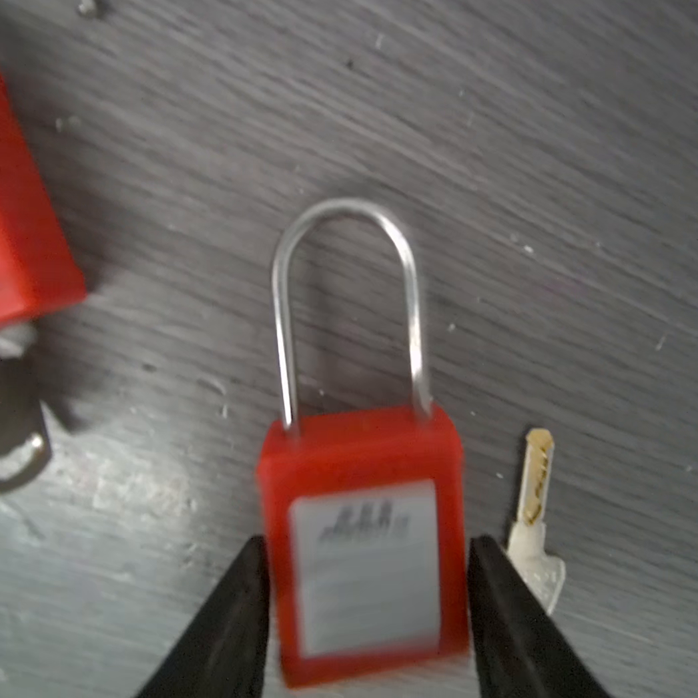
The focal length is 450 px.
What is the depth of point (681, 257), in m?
0.11
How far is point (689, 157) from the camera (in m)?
0.11
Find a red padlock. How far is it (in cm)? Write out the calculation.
Position in the image: (356, 474)
Edges: (262, 449), (453, 425)
Size in pixels = √((453 − 262)² + (449 − 425)²) = 193 px
Real size ≈ 3.8 cm
Distance from the camera = focal length × real size / size in pixels = 450 × 3.8 / 193 = 8.9 cm
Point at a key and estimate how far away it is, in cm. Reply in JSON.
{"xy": [542, 568], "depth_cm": 11.5}
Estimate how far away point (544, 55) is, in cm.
10.3
